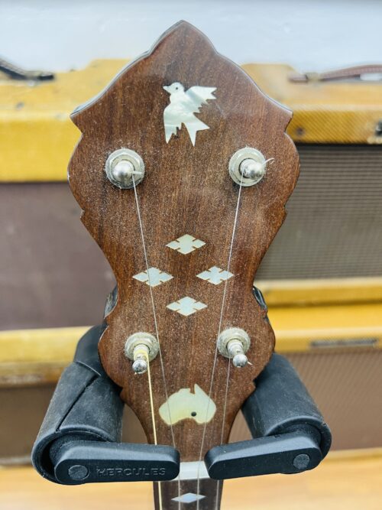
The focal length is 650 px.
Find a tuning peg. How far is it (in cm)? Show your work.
Pixel: (141, 350)
Endpoints: (138, 373), (144, 332)
Size in pixels = √((144 − 138)² + (373 − 332)²) = 41 px
True size ≈ 1.9 cm
Depth = focal length × true size / size in pixels = 650 × 1.9 / 41 = 30.1 cm
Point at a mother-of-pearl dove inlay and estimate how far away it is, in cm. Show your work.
Pixel: (186, 108)
Endpoints: (167, 142), (195, 86)
Size in pixels = √((195 − 167)² + (142 − 86)²) = 63 px
True size ≈ 2.6 cm
Depth = focal length × true size / size in pixels = 650 × 2.6 / 63 = 26.8 cm
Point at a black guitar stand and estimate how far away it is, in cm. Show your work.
Pixel: (110, 459)
Endpoints: (41, 429), (330, 433)
Size in pixels = √((330 − 41)² + (433 − 429)²) = 289 px
True size ≈ 12.7 cm
Depth = focal length × true size / size in pixels = 650 × 12.7 / 289 = 28.6 cm
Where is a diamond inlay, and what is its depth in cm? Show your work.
Pixel: (186, 306)
Endpoints: (167, 306), (206, 306)
Size in pixels = 206 − 167 = 39 px
True size ≈ 1.9 cm
Depth = focal length × true size / size in pixels = 650 × 1.9 / 39 = 31.7 cm
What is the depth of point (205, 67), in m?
0.261
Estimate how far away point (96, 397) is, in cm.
30.3
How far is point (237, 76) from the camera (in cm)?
26.5
